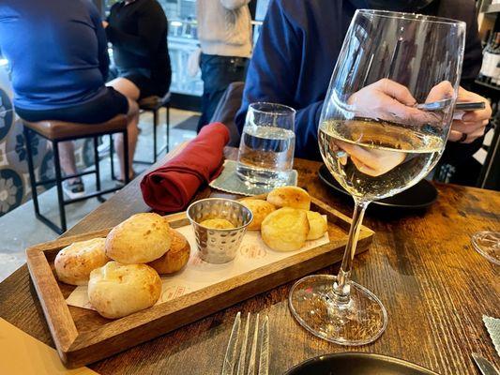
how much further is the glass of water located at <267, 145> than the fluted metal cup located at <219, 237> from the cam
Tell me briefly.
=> 178 mm behind.
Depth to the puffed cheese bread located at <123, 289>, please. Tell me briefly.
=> It's roughly 367 mm from the lens.
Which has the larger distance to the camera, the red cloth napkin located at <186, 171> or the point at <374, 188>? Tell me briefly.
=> The red cloth napkin located at <186, 171> is the farther one.
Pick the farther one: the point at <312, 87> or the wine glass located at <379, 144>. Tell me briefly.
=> The farther one is the point at <312, 87>.
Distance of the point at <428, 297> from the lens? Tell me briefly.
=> Roughly 439 mm from the viewpoint.
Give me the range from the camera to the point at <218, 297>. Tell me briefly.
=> I'd say 395 mm.
